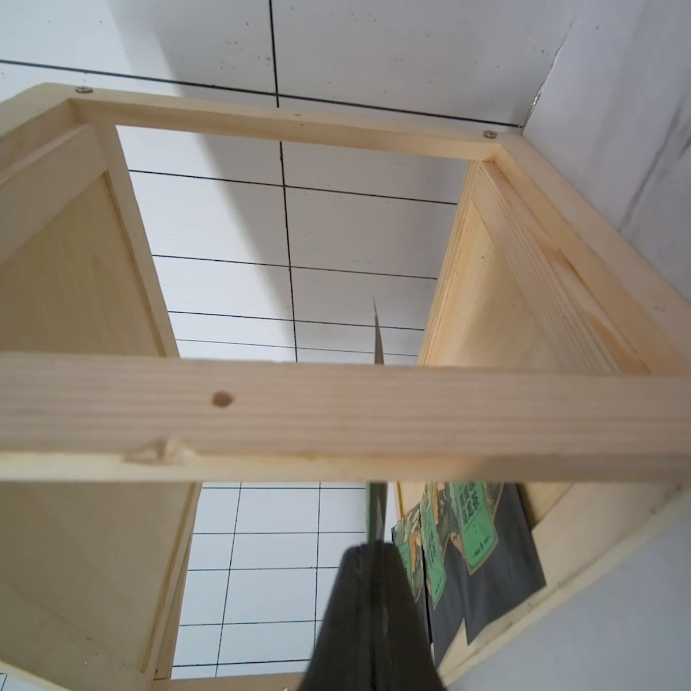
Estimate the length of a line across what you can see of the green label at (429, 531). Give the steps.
Real size ≈ 6.6 cm
Endpoints: (424, 495), (439, 598)
Size in pixels = √((439 - 424)² + (598 - 495)²) = 104 px
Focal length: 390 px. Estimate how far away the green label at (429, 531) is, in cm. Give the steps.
Depth = focal length · real size / size in pixels = 390 · 6.6 / 104 = 24.8 cm
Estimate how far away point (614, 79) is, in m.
0.142
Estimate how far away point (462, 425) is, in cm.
7.1
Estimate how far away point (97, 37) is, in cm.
20.3
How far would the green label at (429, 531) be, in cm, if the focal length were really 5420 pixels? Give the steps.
Depth = focal length · real size / size in pixels = 5420 · 6.6 / 104 = 344.0 cm
